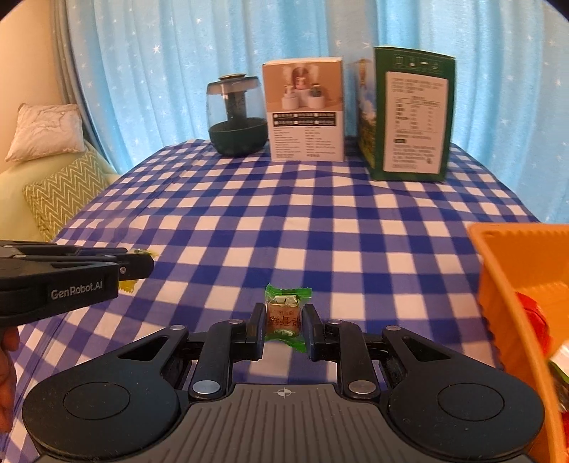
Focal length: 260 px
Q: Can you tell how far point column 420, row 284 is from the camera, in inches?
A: 8.8
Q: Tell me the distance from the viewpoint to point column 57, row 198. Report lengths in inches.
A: 31.8
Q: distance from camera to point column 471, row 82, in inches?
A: 17.0
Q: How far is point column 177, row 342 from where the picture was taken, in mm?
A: 78
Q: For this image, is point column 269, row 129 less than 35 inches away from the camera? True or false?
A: True
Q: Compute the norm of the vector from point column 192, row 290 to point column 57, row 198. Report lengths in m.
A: 1.060
